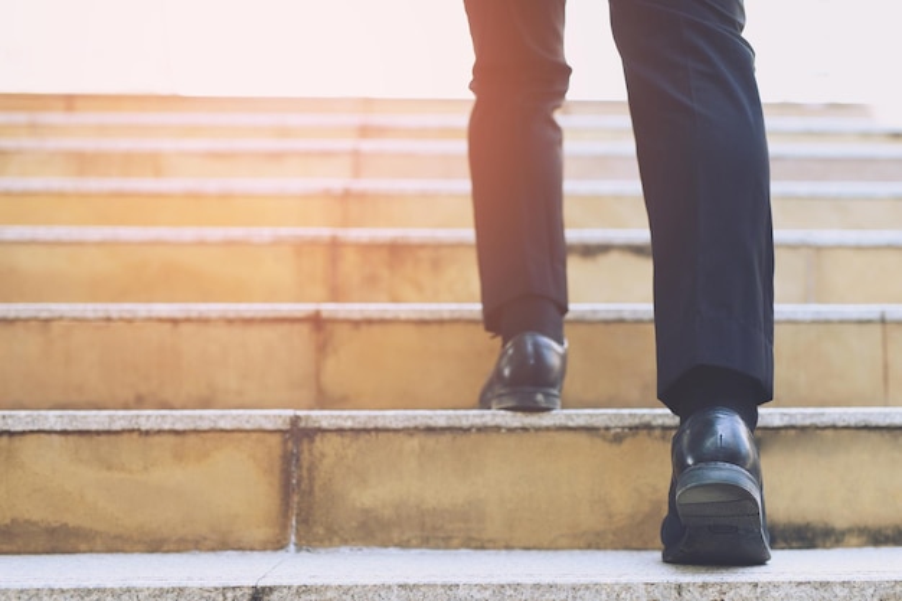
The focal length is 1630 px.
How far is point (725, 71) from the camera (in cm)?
158.2
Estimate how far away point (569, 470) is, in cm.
184.2
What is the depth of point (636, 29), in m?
1.611
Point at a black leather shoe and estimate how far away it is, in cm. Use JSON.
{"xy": [715, 495], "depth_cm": 150.1}
